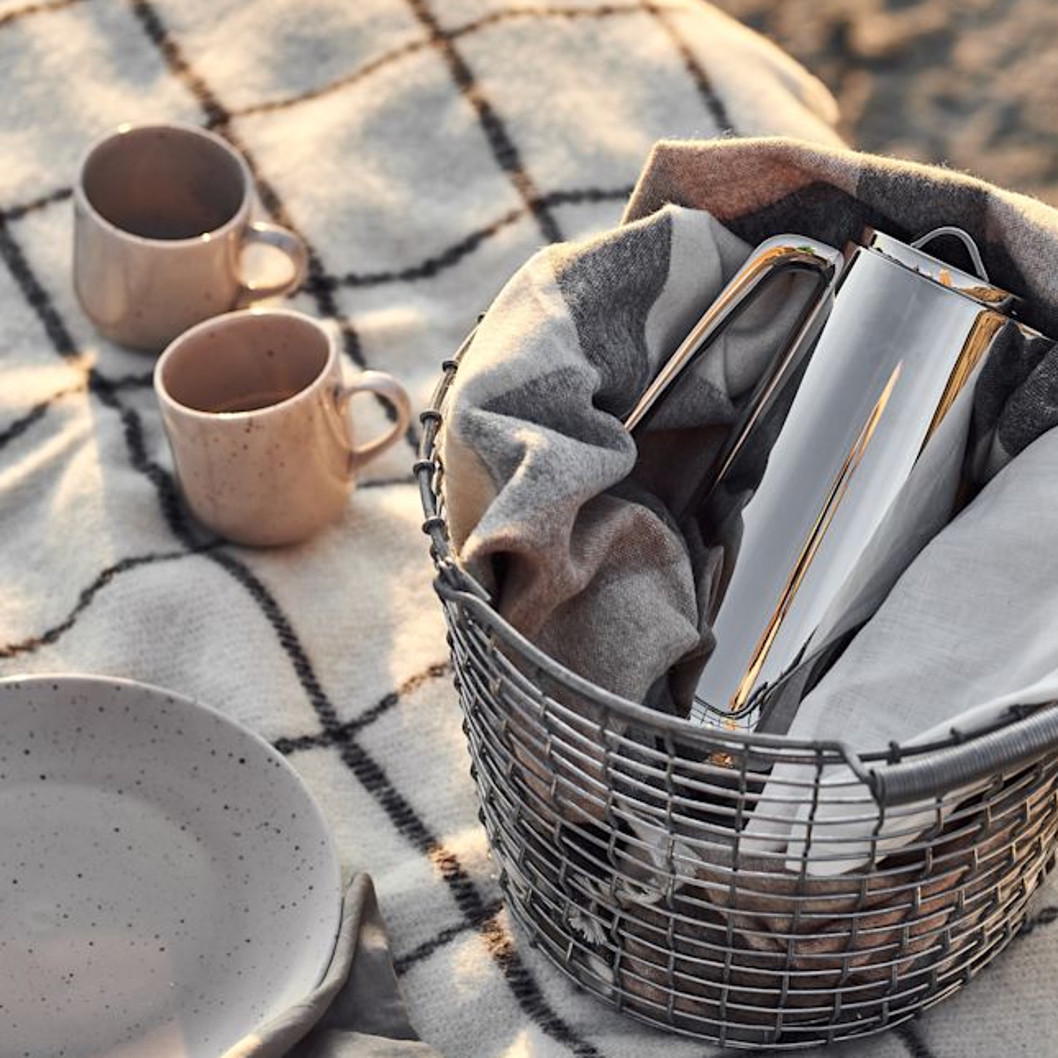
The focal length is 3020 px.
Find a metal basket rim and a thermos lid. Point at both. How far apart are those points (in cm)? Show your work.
Metal basket rim: at (866, 763), depth ≈ 124.9 cm
Thermos lid: at (942, 268), depth ≈ 132.4 cm
Difference in the image plane ≈ 20.9 cm
Depth difference = 132.4 − 124.9 = 7.5 cm
Distance = √(difference in the image plane² + depth difference²) = √(20.9² + 7.5²) = 22.2 cm
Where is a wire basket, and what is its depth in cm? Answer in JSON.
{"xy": [745, 839], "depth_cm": 121.9}
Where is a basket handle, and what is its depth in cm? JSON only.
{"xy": [993, 750], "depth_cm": 117.6}
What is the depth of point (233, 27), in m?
1.862
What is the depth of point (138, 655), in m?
1.520
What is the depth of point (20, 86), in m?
1.822
